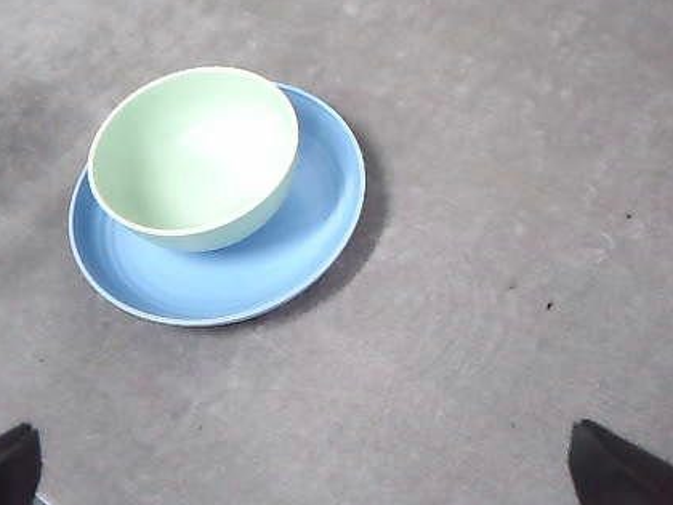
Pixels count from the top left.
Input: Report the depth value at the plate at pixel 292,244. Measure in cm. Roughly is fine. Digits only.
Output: 46
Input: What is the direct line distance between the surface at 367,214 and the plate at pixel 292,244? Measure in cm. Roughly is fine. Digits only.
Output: 5
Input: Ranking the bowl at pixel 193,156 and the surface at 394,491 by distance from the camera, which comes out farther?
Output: bowl at pixel 193,156
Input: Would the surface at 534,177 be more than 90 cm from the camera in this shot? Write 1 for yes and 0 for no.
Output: 0
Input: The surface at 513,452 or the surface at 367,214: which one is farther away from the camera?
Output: surface at 367,214
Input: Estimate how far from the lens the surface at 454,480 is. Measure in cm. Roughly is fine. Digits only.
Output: 38
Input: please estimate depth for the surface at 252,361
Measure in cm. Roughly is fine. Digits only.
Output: 43
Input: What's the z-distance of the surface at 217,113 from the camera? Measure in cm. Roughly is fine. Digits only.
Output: 49
